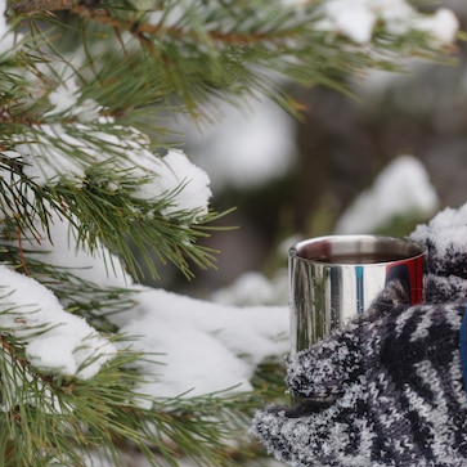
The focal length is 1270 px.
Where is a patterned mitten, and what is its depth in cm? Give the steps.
Location: (381, 404)
Opposite edges: (260, 438), (461, 378)
Apparent span = √((461 - 260)² + (438 - 378)²) = 210 px
True span ≈ 12.8 cm
Distance = focal length × true span / apparent span = 1270 × 12.8 / 210 = 77.4 cm
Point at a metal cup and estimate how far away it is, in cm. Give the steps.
Location: (347, 281)
Opposite edges: (290, 305), (425, 247)
Apparent span = √((425 - 290)² + (305 - 247)²) = 147 px
True span ≈ 9.3 cm
Distance = focal length × true span / apparent span = 1270 × 9.3 / 147 = 80.3 cm
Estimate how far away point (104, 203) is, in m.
0.73
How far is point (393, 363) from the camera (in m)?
0.76
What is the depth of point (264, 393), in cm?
90.4
